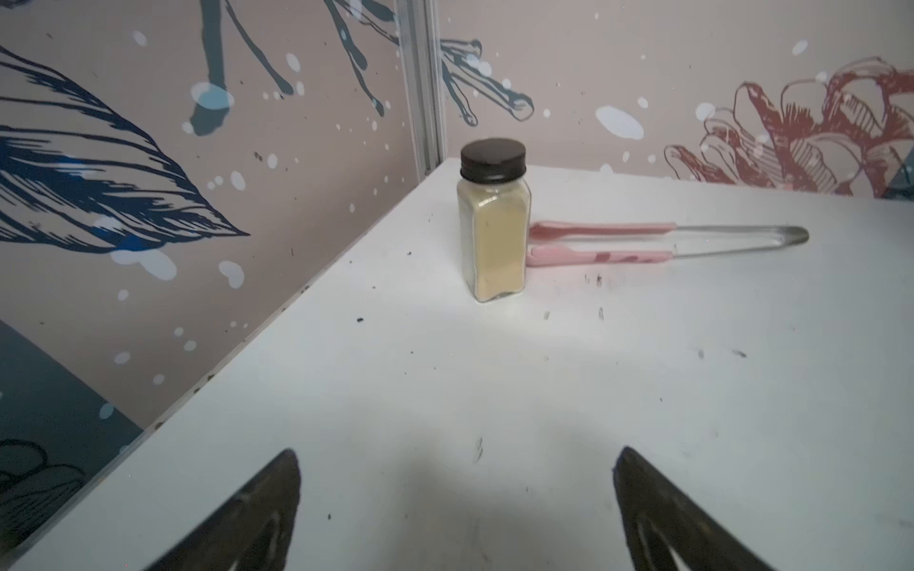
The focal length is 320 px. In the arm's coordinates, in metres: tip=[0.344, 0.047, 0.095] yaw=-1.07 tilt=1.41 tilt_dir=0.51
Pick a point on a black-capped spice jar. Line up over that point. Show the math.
Black-capped spice jar: at (494, 232)
Going straight down, the gripper lands at: (460, 553)
Error right in the image ≈ 0.026 m
Error up in the image ≈ 0.145 m
Image right, in the arm's axes = (cos(yaw), sin(yaw)) = (cos(-1.07), sin(-1.07)) = (0.480, -0.877)
Image up, in the arm's axes = (-sin(yaw), cos(yaw)) = (0.877, 0.480)
Move = error right × image right + error up × image up = 0.026 × (0.480, -0.877) + 0.145 × (0.877, 0.480) = (0.140, 0.047) m
New position = tip + move = (0.344, 0.047) + (0.140, 0.047) = (0.484, 0.094) m
Length of the move = √(0.140² + 0.047²) = 0.148 m
Lined up before the move (within 0.02 m)? 0.148 ≥ 0.02, so no
